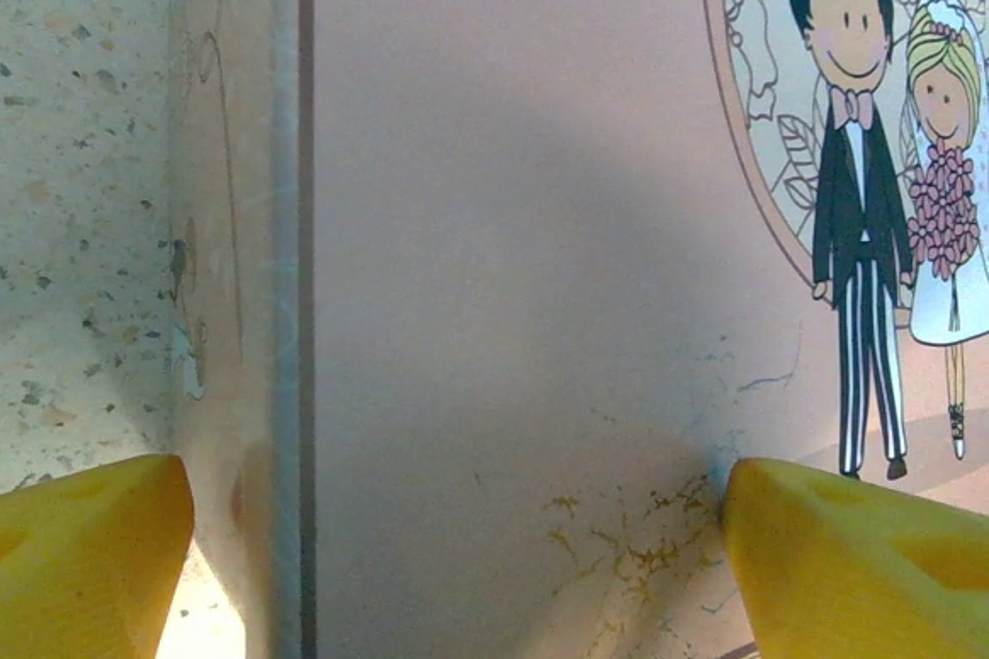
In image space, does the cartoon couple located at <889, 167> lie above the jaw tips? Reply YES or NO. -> YES
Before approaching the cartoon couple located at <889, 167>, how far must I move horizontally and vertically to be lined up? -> 77 millimetres to the right, 33 millimetres up
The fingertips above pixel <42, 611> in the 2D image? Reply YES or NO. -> YES
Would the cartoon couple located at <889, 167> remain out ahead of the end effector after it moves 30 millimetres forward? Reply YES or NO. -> YES
